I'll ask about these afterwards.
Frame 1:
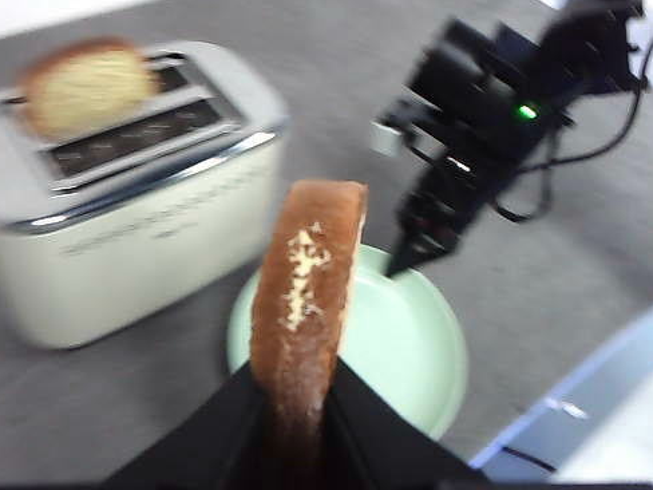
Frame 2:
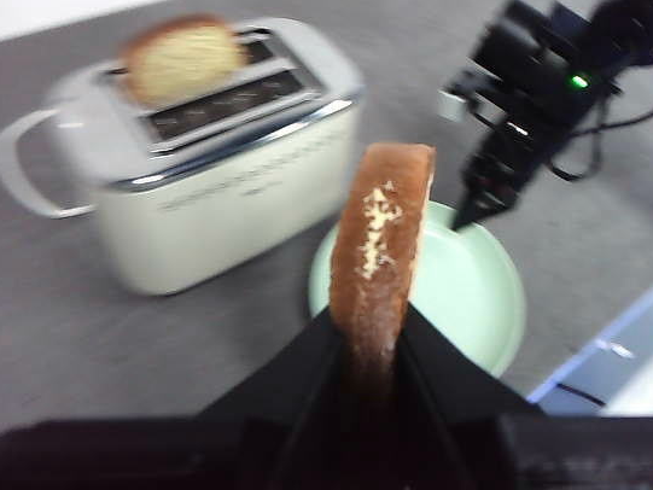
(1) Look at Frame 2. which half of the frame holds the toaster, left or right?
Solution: left
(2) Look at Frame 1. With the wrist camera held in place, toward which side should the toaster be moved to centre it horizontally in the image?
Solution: right
